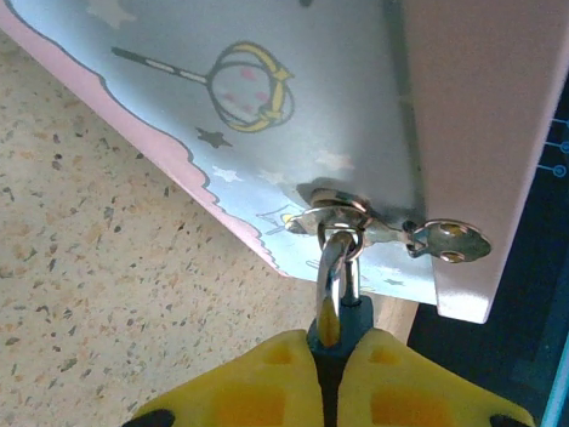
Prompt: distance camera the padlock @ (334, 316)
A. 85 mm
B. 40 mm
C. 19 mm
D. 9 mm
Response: A

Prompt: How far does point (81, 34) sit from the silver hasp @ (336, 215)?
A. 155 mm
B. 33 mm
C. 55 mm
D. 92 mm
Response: C

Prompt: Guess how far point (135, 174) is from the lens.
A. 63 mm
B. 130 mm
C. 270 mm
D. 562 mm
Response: B

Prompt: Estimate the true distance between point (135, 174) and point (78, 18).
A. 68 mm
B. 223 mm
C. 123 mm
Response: A

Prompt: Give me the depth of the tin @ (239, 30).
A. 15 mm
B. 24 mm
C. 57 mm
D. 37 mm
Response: C

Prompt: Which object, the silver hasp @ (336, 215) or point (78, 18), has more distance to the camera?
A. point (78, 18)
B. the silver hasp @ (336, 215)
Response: B

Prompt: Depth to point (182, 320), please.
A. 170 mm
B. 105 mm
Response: A

